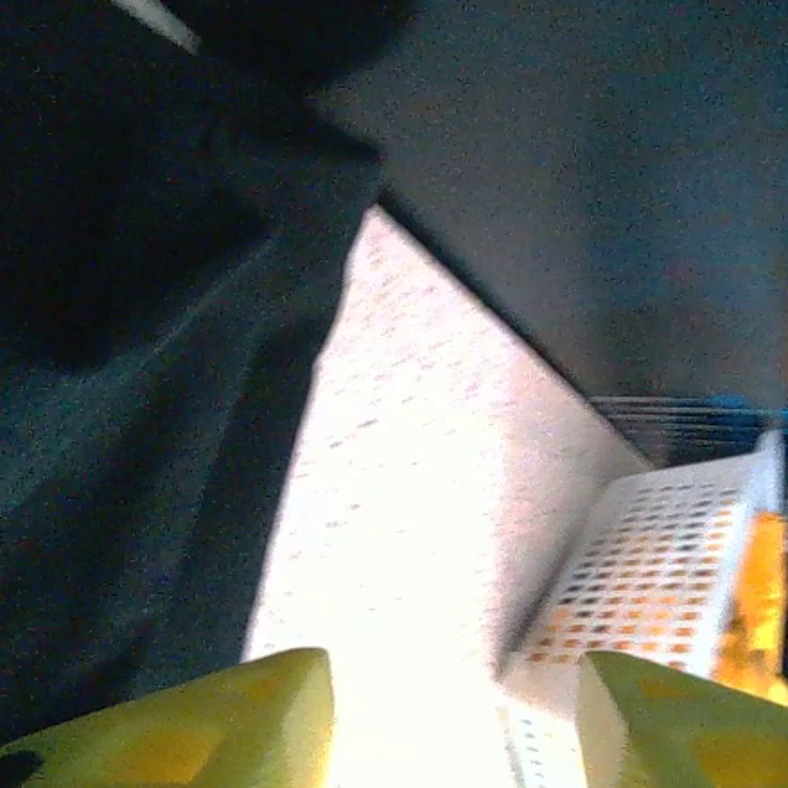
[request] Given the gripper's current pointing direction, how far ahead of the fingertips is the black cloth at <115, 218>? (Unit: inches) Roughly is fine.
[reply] 4 inches
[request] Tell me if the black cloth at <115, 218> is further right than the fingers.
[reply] No
